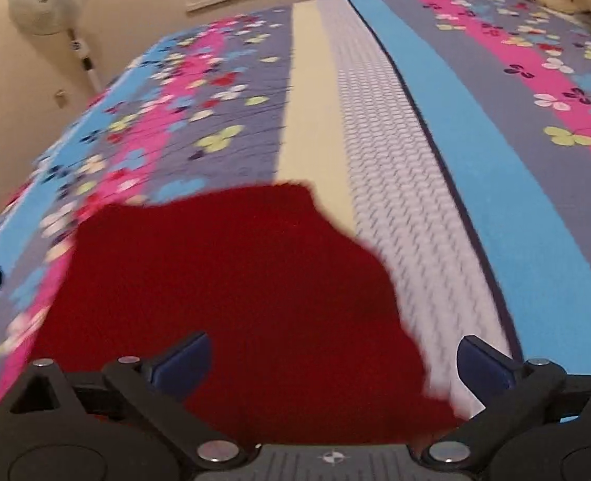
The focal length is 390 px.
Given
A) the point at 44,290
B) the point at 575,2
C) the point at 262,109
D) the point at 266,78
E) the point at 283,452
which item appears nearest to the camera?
the point at 283,452

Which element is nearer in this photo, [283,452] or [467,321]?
[283,452]

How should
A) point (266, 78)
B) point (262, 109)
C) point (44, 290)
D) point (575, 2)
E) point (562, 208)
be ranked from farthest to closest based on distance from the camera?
point (575, 2) → point (266, 78) → point (262, 109) → point (44, 290) → point (562, 208)

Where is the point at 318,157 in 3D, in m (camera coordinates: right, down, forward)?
(0.028, -0.107, 0.499)

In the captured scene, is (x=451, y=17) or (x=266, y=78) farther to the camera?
(x=451, y=17)

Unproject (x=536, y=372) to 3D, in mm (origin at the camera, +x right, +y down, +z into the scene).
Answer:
(56, 31, 76)

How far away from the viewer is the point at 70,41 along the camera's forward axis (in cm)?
162.7

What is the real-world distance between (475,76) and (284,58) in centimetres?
42.6

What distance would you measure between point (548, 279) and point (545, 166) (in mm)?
186

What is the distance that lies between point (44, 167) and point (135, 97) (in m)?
0.293

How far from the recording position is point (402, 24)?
89.1 cm

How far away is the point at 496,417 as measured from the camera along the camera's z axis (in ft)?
0.204

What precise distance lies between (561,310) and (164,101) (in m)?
0.820

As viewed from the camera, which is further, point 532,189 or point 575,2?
point 575,2

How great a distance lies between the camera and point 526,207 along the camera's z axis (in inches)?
14.04

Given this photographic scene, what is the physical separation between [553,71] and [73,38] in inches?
79.35

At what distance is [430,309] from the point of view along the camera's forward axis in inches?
11.76

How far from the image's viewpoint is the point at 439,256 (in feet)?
1.104

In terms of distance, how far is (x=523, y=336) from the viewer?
0.855ft

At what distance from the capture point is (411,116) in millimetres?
529

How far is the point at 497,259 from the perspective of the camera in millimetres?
317

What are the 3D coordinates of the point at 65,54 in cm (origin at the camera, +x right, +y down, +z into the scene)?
(-125.4, -98.1, 167.9)
